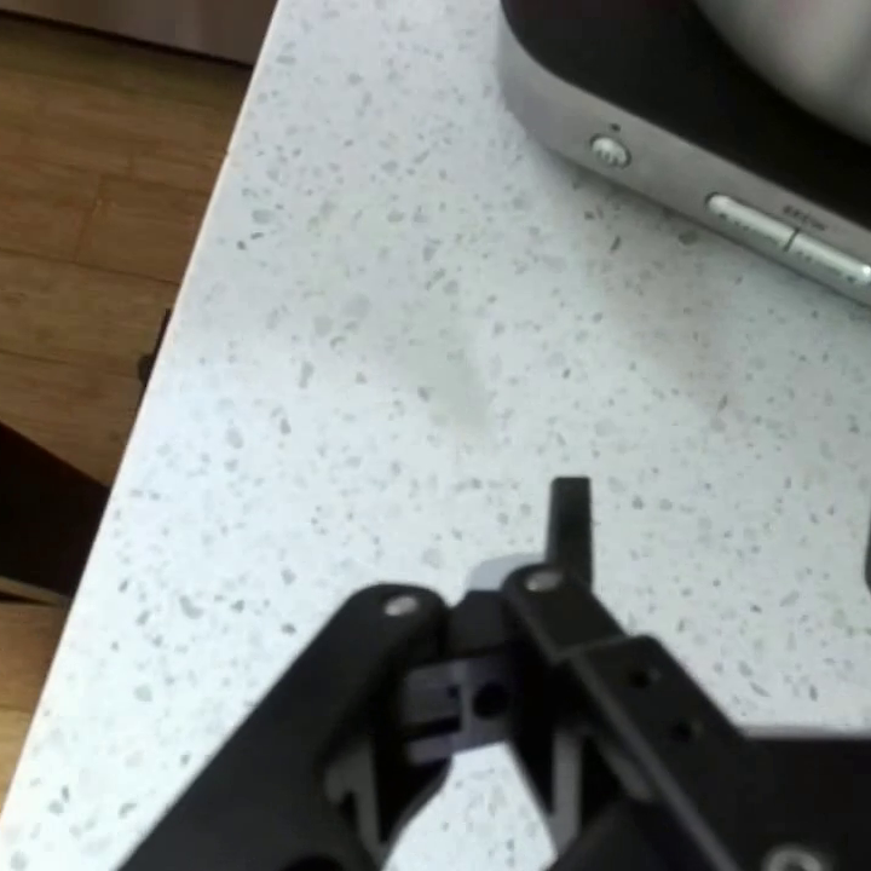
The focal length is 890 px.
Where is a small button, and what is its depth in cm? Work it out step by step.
Location: (753, 221)
Endpoints: (707, 199), (788, 240)
Size in pixels = √((788 − 707)² + (240 − 199)²) = 91 px
Physical size ≈ 2.0 cm
Distance = focal length × physical size / size in pixels = 890 × 2.0 / 91 = 19.6 cm
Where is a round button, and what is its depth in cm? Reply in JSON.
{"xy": [607, 149], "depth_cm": 20.1}
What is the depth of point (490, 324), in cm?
20.8
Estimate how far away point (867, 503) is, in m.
0.20
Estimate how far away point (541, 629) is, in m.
0.11
